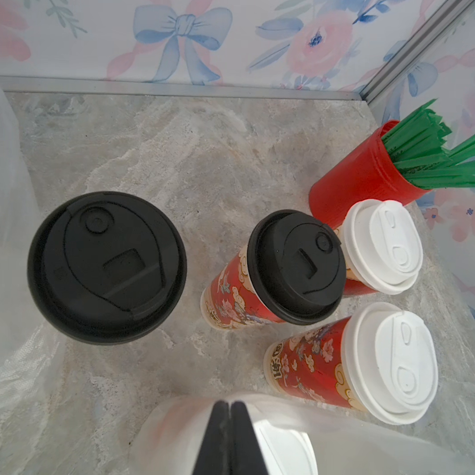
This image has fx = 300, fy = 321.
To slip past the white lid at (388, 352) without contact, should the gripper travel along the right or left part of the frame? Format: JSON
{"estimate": "left"}
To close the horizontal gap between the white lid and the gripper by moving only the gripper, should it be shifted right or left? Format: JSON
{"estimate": "right"}
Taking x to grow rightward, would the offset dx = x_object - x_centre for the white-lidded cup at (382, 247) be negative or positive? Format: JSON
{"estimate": "positive"}
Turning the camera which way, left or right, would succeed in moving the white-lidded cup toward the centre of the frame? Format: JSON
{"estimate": "right"}
